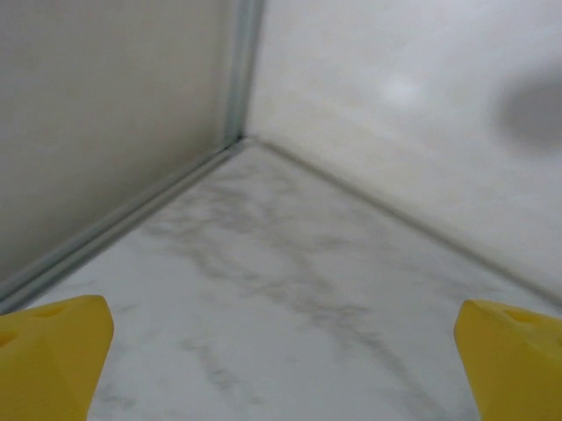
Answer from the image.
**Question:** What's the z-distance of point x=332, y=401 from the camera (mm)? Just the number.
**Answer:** 327

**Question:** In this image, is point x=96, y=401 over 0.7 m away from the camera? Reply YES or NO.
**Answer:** NO

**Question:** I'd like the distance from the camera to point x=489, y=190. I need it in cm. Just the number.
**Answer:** 46.6

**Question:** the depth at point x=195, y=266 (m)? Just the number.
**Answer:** 0.402

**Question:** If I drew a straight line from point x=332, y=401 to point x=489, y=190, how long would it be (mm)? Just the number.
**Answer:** 345

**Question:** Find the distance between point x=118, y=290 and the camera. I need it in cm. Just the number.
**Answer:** 36.2

